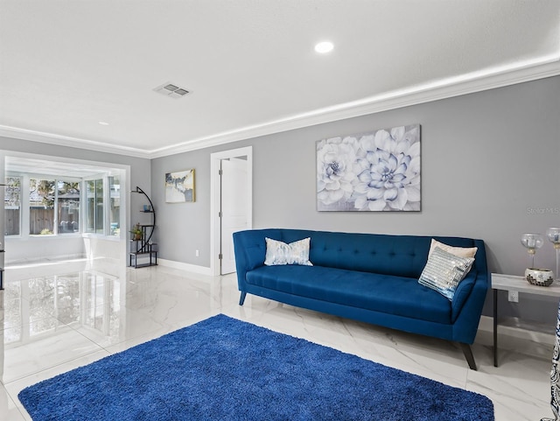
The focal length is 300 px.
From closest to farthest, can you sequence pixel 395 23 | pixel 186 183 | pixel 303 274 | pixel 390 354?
pixel 395 23, pixel 390 354, pixel 303 274, pixel 186 183

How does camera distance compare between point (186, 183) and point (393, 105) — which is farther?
point (186, 183)

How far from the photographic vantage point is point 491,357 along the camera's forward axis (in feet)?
7.77

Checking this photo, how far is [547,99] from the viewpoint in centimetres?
261

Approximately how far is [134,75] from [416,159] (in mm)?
2989

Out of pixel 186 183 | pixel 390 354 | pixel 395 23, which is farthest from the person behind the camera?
pixel 186 183

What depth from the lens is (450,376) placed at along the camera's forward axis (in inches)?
83.0

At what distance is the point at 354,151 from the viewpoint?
12.0 ft

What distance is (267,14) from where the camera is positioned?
6.45 ft

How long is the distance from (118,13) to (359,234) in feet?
9.77

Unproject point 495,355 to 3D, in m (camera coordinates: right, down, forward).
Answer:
(1.61, 1.08, 2.22)

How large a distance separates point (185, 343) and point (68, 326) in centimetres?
137

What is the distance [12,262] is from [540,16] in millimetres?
9609

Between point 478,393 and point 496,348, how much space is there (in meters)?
0.48

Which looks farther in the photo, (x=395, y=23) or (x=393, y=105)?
(x=393, y=105)

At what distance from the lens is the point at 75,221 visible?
325 inches

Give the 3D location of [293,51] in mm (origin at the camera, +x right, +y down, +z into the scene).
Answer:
(110, -1293, 2416)

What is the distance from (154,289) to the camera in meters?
4.37

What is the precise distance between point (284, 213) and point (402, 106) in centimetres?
204

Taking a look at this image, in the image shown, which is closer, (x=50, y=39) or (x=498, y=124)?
(x=50, y=39)

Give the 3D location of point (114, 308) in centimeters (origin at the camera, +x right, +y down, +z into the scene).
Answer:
(-196, 116, 353)

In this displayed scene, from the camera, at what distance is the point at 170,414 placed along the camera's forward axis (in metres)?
1.70

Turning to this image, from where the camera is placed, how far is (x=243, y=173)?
564cm
